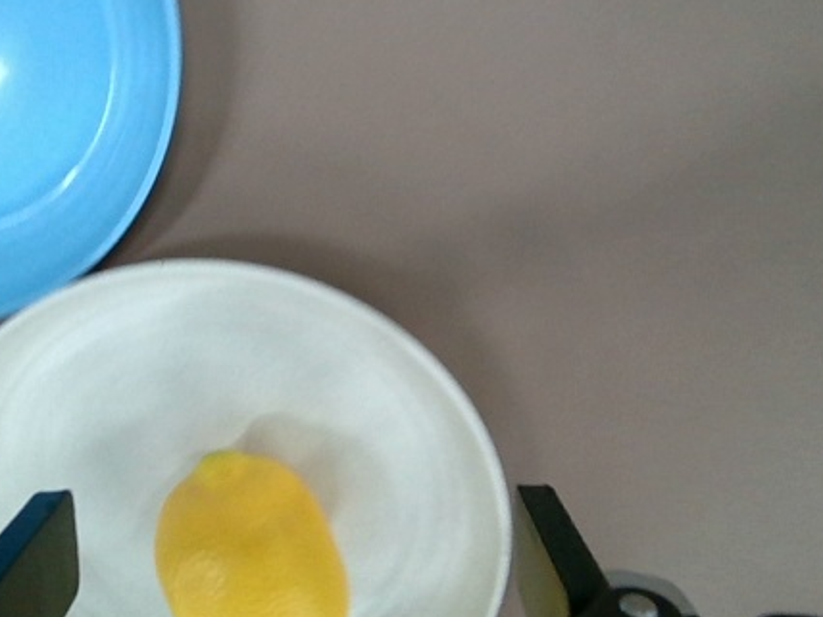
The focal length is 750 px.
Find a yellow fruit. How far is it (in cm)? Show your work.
Position in the image: (249, 558)
Opposite edges: (170, 602), (331, 539)
Span in pixels = sqrt((331 - 170)**2 + (602 - 539)**2) = 173 px
Actual span ~ 5.8 cm
Depth = focal length * actual span / span in pixels = 750 * 5.8 / 173 = 25.1 cm
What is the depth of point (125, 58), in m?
0.251
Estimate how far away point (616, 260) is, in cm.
27.9
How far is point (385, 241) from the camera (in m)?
0.278
